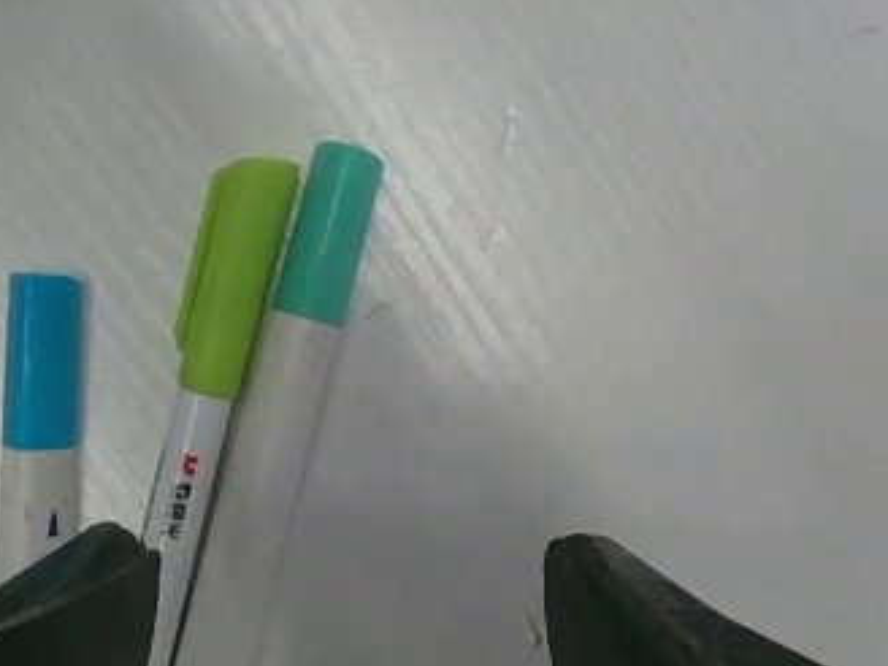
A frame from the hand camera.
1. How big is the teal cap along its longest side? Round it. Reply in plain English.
Around 3 cm, longest side.
